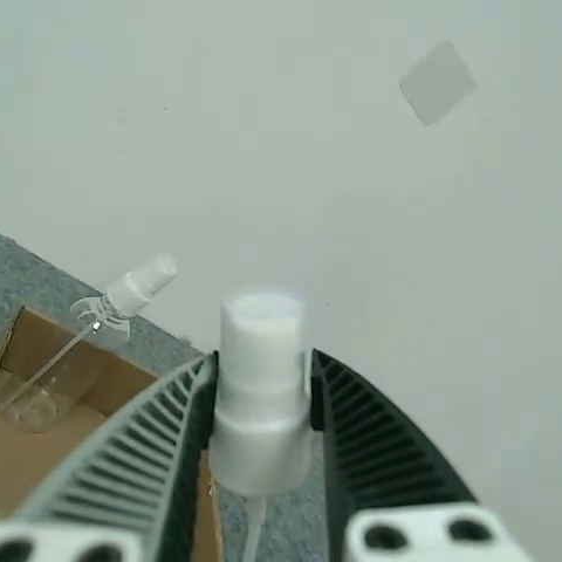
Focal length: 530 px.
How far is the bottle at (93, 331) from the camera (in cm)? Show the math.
True span ≈ 14.2 cm
Edges: (13, 424), (158, 257)
Span in pixels = √((158 - 13)² + (424 - 257)²) = 221 px
Distance = focal length · true span / span in pixels = 530 · 14.2 / 221 = 34.1 cm
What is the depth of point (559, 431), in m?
0.779
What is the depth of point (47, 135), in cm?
44.3
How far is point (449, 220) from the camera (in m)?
0.571
